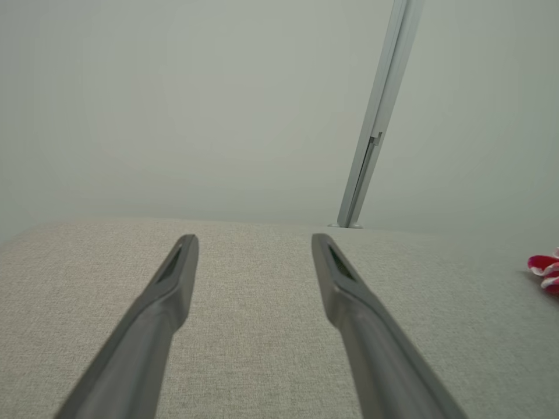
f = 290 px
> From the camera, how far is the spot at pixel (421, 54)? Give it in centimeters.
67.8 cm.
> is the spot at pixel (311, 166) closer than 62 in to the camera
Yes.
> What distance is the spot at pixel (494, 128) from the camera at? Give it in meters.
Approximately 0.778 m.
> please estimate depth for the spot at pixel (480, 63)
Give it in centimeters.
70.1 cm from the camera.
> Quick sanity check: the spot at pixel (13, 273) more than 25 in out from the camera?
No.
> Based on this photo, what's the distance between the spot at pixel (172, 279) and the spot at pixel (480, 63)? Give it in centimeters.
It comes to 88.8 cm.
